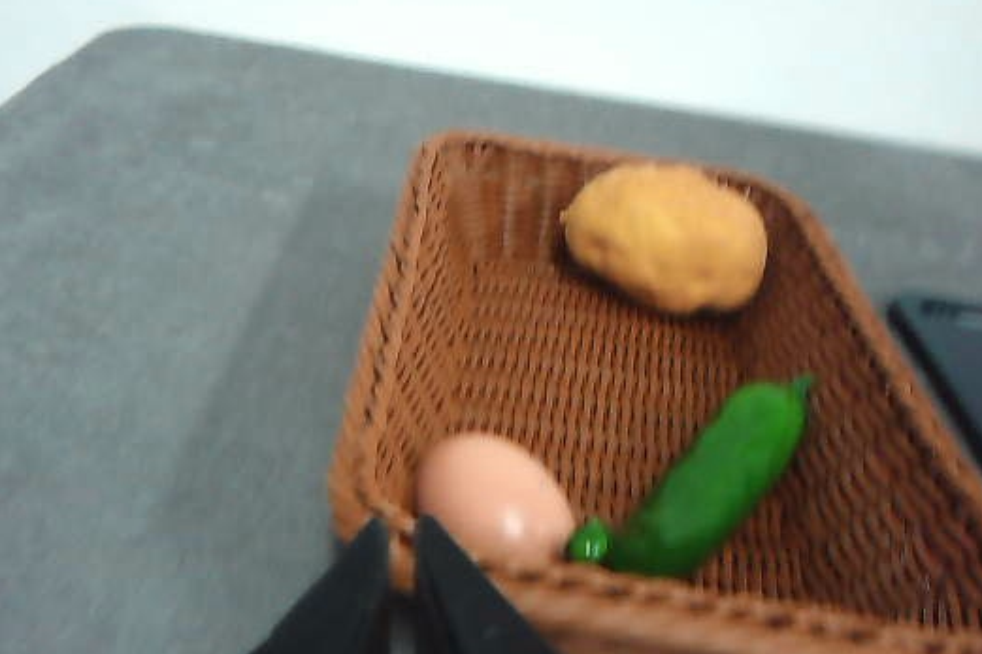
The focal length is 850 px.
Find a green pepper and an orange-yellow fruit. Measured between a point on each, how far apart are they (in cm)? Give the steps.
Green pepper: pixel (707, 477), depth ≈ 28.7 cm
Orange-yellow fruit: pixel (668, 236), depth ≈ 38.5 cm
Difference across the image ≈ 9.4 cm
Depth difference = 38.5 - 28.7 = 9.8 cm
Total distance = √(difference across the image² + depth difference²) = √(9.4² + 9.8²) = 13.6 cm
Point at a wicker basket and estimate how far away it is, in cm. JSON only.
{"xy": [406, 319], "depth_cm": 30.6}
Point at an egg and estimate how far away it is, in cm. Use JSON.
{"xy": [492, 498], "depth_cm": 25.5}
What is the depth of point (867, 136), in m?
0.722
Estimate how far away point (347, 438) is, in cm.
24.7
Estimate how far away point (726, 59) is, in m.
0.700
